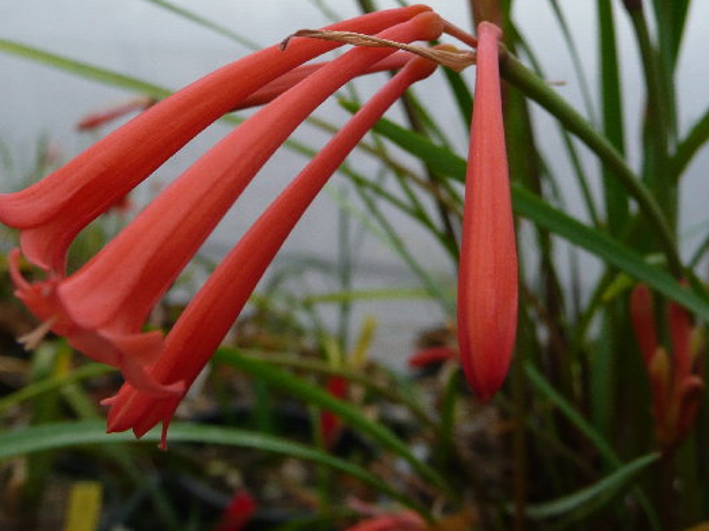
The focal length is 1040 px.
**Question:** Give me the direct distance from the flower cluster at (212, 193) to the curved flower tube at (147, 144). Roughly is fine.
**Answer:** 12 mm

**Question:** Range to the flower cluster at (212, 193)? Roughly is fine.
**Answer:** 126 mm

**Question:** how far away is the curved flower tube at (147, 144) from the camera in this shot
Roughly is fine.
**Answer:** 131 mm

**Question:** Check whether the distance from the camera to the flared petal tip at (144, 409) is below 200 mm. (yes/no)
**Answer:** yes

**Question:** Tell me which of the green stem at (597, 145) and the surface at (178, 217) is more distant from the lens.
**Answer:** the green stem at (597, 145)

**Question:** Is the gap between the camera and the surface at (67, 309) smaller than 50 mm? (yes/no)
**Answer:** no

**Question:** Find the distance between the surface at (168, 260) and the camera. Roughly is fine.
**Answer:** 126 mm

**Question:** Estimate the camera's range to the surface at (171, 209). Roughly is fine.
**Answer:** 126 mm

